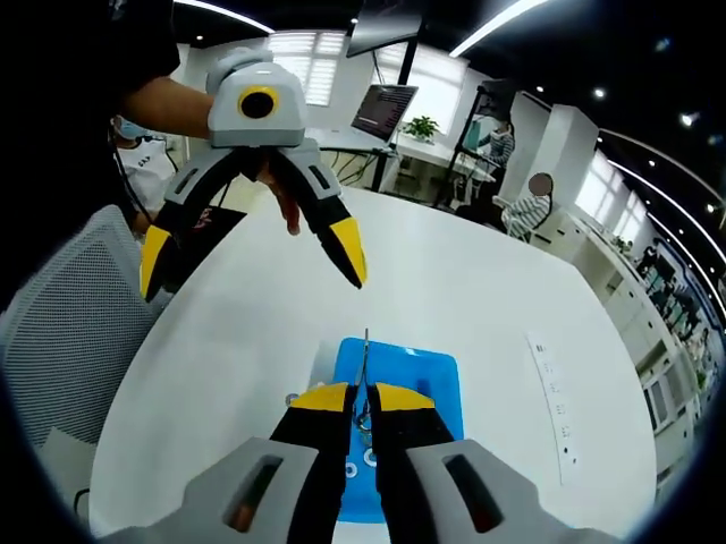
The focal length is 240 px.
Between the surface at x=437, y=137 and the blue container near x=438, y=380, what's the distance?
around 162.3in

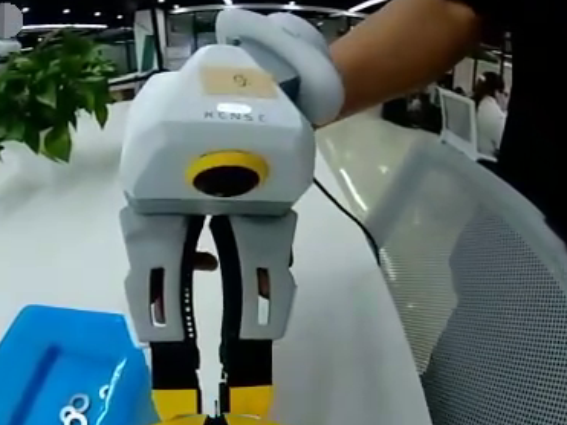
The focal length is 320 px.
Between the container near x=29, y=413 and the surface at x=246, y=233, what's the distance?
around 9.2in

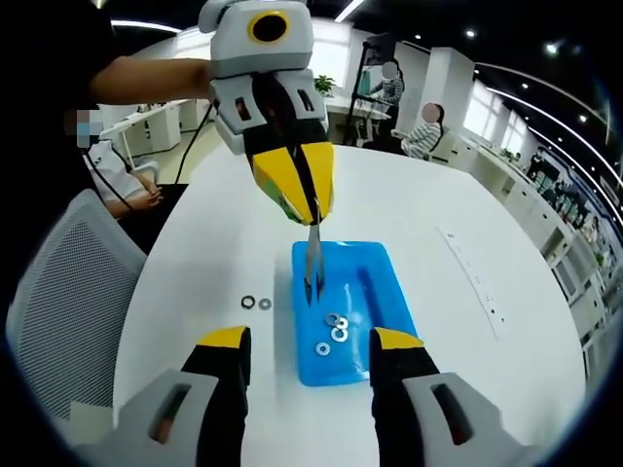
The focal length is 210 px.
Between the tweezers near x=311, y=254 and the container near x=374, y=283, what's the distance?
around 6.5in

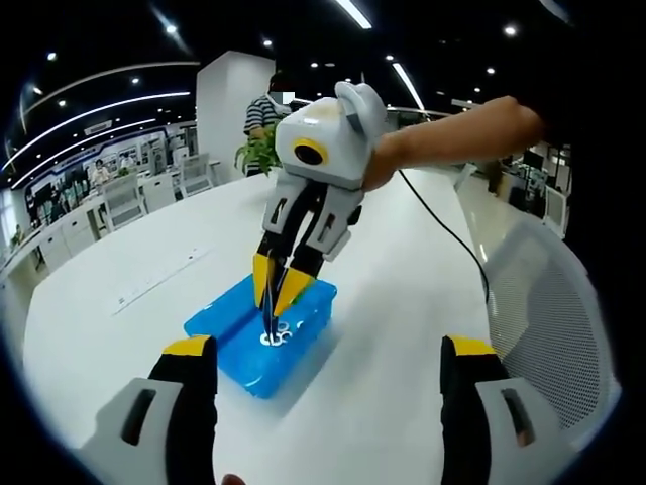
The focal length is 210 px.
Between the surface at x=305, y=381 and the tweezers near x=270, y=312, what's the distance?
around 3.9in

